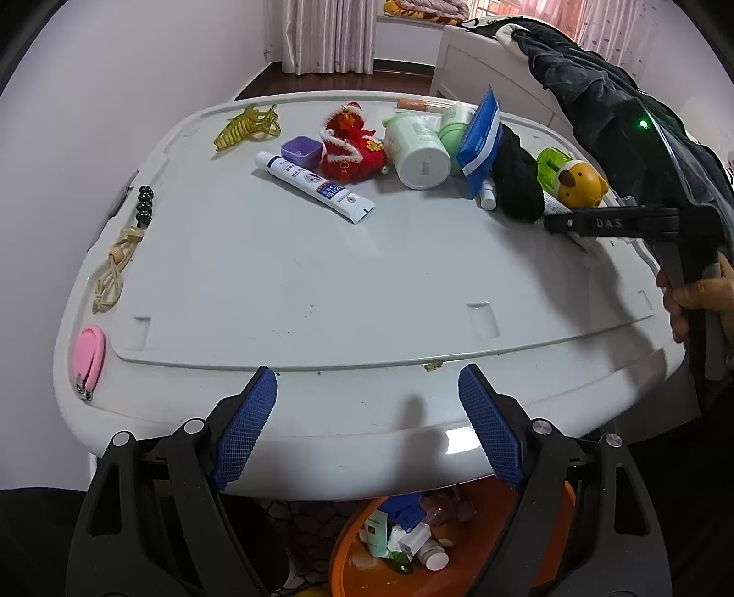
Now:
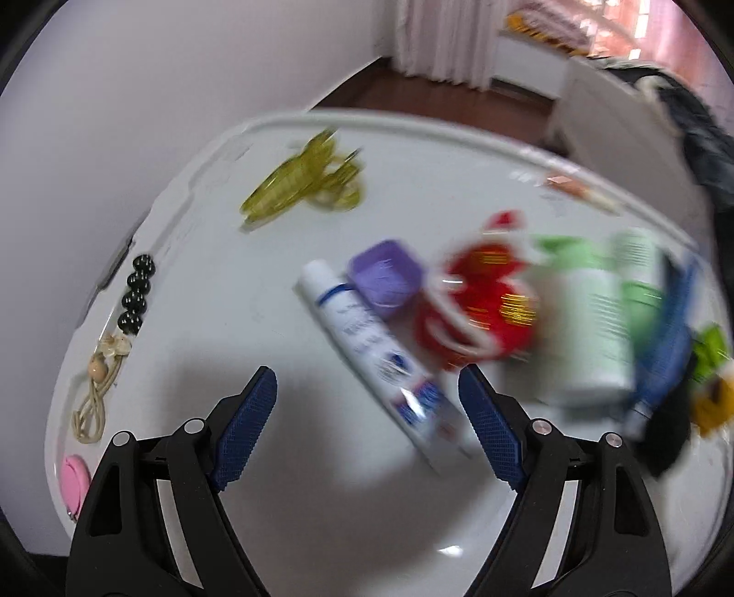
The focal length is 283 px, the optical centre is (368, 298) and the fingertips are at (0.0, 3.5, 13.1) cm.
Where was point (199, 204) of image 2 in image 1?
[174, 159]
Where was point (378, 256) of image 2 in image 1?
[295, 142]
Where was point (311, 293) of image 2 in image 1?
[262, 163]
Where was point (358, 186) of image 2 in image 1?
[278, 125]
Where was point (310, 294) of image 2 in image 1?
[262, 164]
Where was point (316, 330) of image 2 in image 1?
[269, 182]
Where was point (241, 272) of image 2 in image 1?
[217, 174]
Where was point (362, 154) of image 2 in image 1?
[277, 108]
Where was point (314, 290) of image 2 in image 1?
[263, 161]
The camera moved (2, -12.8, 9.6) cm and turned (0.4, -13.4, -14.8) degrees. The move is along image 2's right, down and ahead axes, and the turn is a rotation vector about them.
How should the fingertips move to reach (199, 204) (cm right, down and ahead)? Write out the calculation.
Same point in image 1: (174, 159)
Lens distortion: too large to triangulate
Depth by eye ≈ 18.6 cm
Right of the camera ≈ -13.4 cm
Down from the camera ≈ -7.5 cm
Offset = (right, down, depth) - fingertips = (-13.4, -7.5, 18.6) - (0.0, 3.5, 13.1) = (-13.4, -11.0, 5.5) cm
Would the fingertips close on that exact spot? no
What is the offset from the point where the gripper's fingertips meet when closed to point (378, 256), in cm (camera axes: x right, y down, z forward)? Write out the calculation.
Same point in image 1: (295, 142)
Lens distortion: too large to triangulate
Depth by eye ≈ 13.7 cm
Right of the camera = (x - centre x) · depth / focal length = (378 - 368) · 13.7 / 283 = 0.5 cm
Down from the camera = (y - centre y) · depth / focal length = (256 - 298) · 13.7 / 283 = -2.0 cm
Offset = (right, down, depth) - fingertips = (0.5, -2.0, 13.7) - (0.0, 3.5, 13.1) = (0.5, -5.5, 0.6) cm
Would the fingertips close on that exact spot? no
